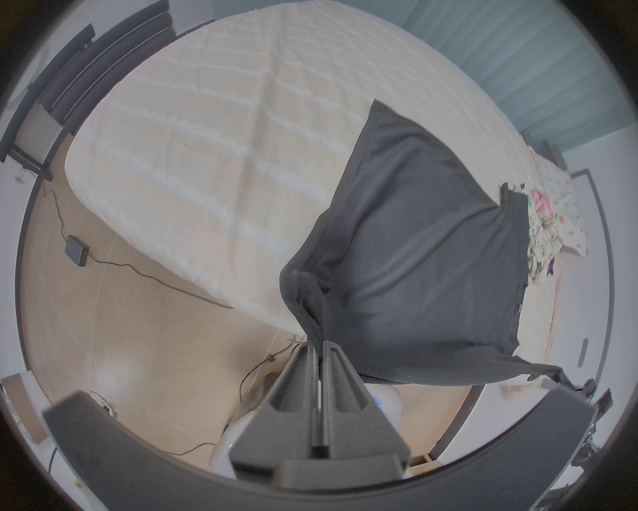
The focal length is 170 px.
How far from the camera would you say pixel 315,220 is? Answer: 19.2cm
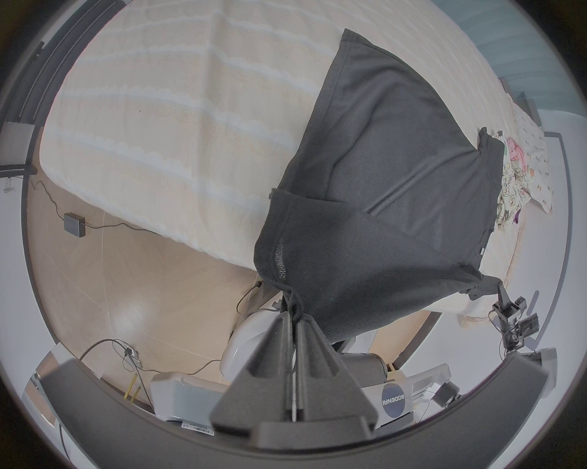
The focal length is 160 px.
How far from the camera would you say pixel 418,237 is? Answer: 20.6cm
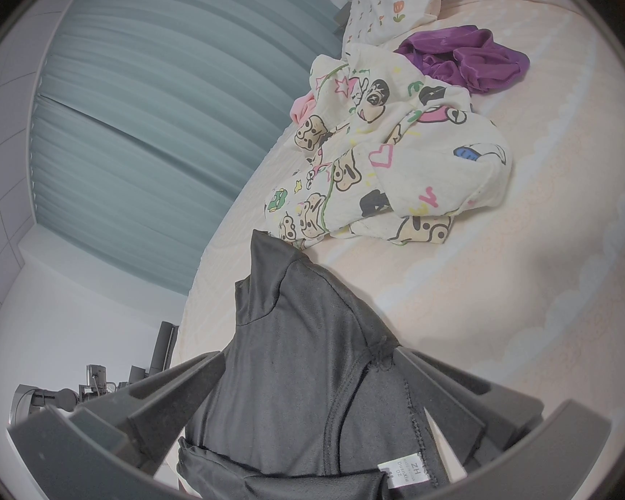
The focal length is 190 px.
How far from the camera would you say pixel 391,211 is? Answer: 12.8cm
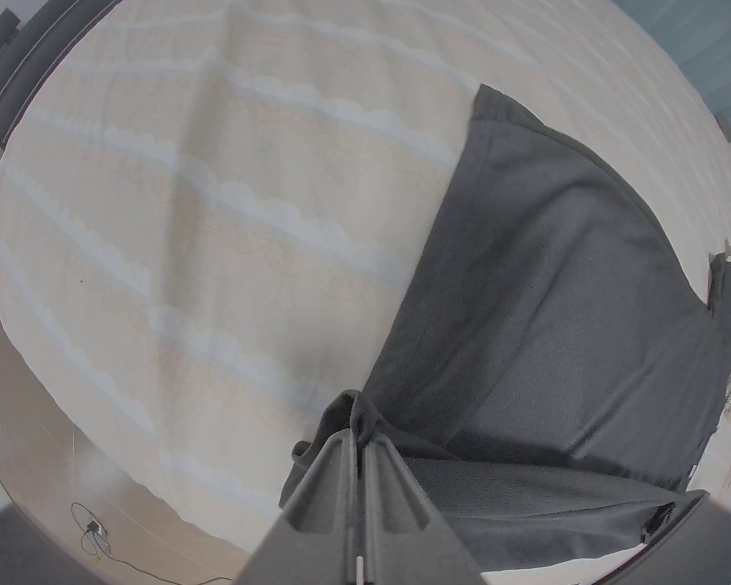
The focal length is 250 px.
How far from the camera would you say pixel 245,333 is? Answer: 12.0cm
